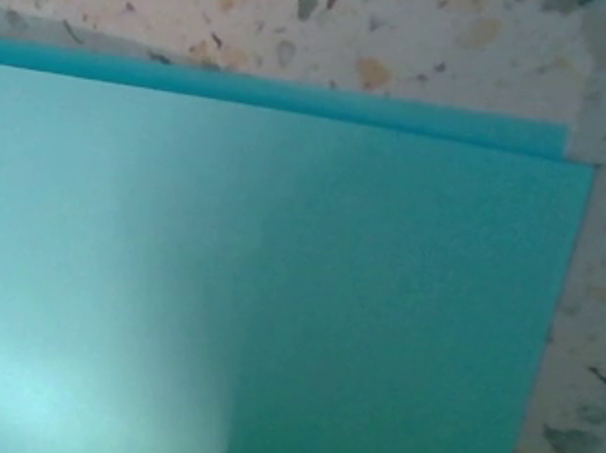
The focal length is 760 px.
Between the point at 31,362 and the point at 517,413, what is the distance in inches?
2.36

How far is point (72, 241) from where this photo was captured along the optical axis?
86 mm

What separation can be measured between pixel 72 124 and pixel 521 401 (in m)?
0.054

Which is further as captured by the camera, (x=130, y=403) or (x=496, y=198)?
(x=130, y=403)

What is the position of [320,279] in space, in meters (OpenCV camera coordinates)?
(0.002, 0.005, 0.075)

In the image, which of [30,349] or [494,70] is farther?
[30,349]

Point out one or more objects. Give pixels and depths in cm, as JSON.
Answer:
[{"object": "paper", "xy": [171, 308], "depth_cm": 8.4}]

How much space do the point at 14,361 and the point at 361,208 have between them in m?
0.054

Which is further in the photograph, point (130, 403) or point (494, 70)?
point (130, 403)

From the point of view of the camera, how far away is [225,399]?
85 mm

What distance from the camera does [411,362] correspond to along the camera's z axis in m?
0.075

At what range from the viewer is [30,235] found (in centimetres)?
8.9

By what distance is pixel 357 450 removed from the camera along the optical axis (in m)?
0.080

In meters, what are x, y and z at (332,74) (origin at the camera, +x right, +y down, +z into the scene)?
(0.002, -0.014, 0.069)

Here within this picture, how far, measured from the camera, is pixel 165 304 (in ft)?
0.276

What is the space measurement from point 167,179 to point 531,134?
36mm

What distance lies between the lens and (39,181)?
0.085 metres

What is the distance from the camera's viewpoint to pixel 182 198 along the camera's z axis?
7.9 cm
